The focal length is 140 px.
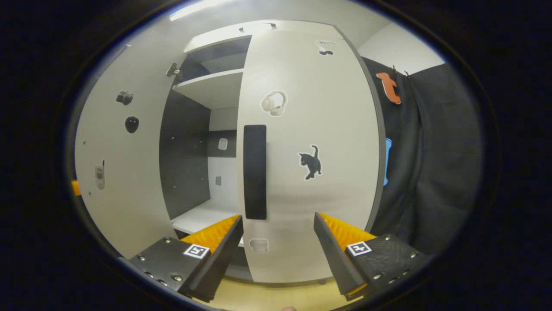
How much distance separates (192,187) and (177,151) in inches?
6.29

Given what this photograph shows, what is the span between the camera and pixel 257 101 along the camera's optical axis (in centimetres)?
20.6

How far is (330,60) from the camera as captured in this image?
19.8cm

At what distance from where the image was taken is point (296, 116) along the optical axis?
0.667ft

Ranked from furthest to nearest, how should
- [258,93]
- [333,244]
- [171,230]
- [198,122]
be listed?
[198,122] > [171,230] > [258,93] > [333,244]

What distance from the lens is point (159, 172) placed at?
0.250 meters

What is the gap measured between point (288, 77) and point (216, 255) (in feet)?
0.931

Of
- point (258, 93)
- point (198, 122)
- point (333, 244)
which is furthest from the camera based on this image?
point (198, 122)

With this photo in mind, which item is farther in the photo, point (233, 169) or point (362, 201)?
point (233, 169)

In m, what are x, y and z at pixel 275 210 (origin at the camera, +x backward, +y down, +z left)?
(-0.207, 0.094, 0.001)

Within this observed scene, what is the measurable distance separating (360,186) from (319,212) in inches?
3.38

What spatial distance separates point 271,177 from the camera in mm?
206

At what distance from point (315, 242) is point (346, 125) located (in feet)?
0.790

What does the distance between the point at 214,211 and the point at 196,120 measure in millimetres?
379

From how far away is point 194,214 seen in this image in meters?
0.365

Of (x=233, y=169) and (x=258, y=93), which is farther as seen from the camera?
(x=233, y=169)

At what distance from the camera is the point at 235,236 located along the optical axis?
0.360ft

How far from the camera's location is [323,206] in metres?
0.203

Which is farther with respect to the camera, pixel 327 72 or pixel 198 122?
pixel 198 122

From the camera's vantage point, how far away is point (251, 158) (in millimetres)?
169

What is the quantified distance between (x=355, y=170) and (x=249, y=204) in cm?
17.4

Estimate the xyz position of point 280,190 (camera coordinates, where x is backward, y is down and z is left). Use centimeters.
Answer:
(-20.6, 5.4, -0.6)

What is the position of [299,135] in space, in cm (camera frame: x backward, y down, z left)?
(-20.3, -4.1, -3.5)
